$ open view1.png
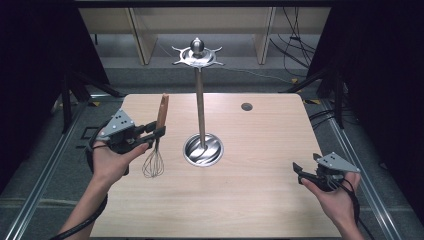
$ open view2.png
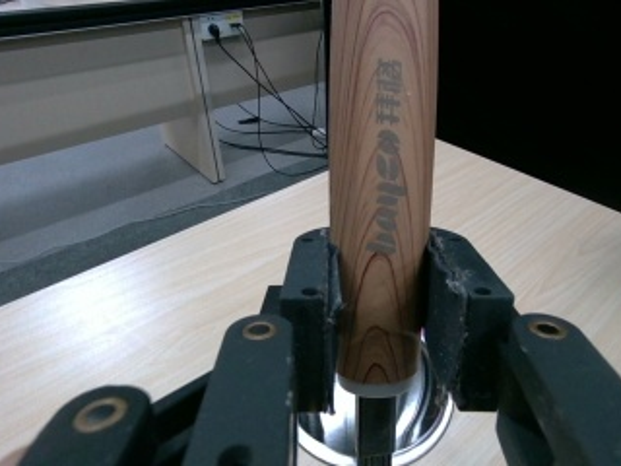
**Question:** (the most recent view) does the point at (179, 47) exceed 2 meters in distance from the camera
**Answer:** No.

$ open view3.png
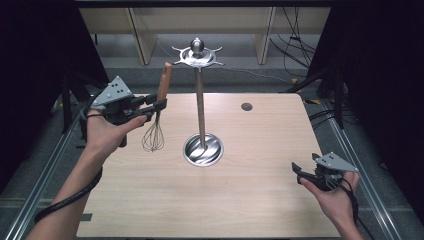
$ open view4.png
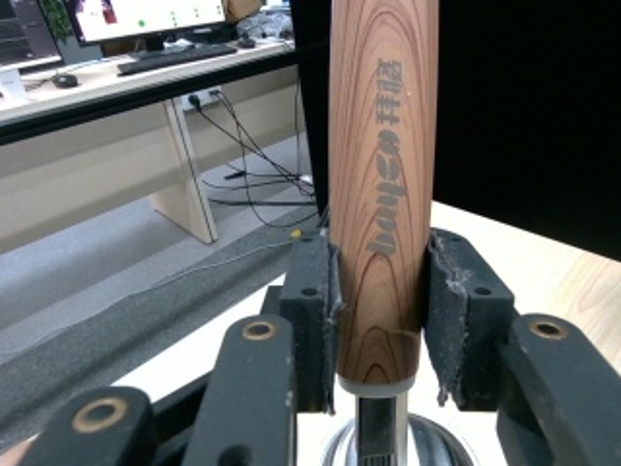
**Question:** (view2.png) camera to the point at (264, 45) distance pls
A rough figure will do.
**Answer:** 1.8 meters.

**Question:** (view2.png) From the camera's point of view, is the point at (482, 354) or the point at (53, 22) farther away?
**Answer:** The point at (53, 22).

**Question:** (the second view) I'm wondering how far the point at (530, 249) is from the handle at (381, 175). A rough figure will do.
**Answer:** 0.5 meters.

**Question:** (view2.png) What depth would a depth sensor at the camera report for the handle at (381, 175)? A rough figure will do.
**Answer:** 0.1 meters.

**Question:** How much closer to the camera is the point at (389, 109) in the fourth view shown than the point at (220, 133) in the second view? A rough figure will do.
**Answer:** 2.3 meters.

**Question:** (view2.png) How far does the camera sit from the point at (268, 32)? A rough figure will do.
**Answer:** 1.8 meters.

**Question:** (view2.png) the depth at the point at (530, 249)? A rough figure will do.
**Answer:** 0.5 meters.

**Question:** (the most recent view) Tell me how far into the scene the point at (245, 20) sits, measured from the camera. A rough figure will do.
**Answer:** 2.2 meters.

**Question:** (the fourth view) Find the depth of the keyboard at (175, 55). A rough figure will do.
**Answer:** 1.8 meters.

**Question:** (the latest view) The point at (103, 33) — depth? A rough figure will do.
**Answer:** 1.8 meters.

